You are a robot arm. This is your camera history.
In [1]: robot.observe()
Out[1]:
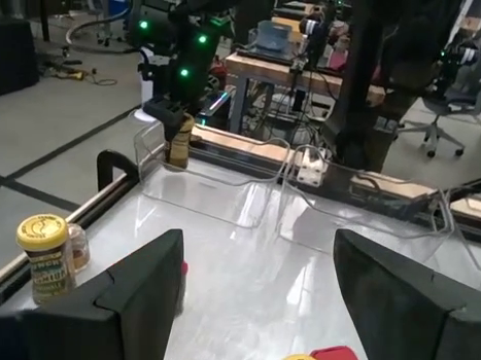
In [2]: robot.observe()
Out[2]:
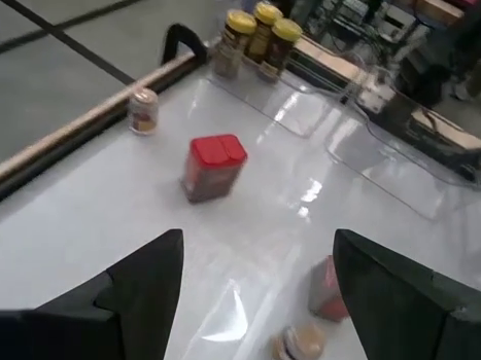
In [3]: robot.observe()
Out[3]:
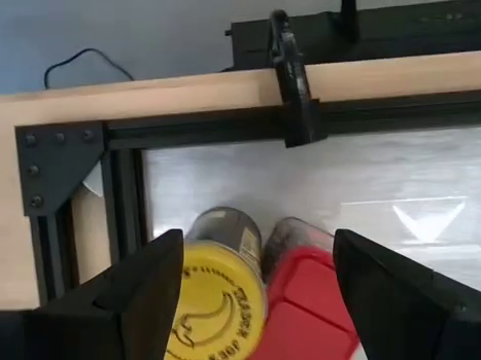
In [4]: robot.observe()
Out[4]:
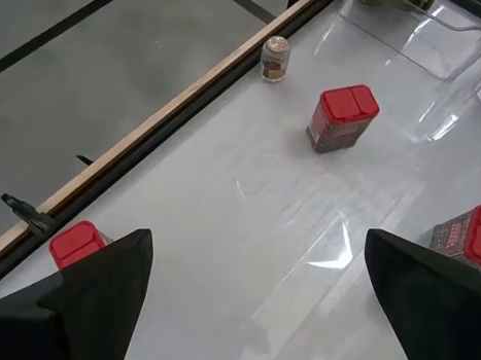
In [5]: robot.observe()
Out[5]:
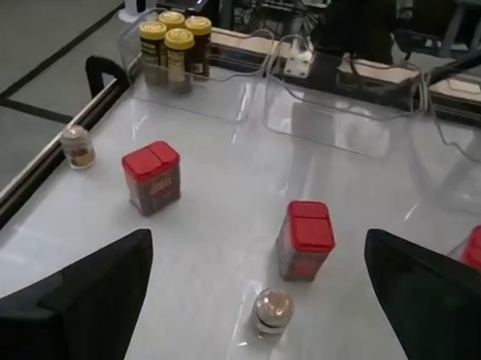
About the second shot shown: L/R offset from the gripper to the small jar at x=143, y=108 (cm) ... 13.3 to the left
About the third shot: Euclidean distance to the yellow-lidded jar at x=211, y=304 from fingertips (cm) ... 3.2
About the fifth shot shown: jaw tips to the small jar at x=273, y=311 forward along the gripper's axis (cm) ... 17.5
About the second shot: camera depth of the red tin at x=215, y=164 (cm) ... 39.4
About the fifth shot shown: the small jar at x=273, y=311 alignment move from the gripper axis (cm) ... 3.1 to the right; 17.5 down
